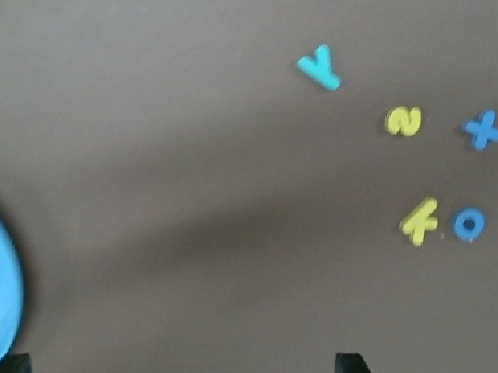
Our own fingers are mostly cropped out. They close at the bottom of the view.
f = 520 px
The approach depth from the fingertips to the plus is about 232 mm.
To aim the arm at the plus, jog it 212 mm right and 74 mm up.
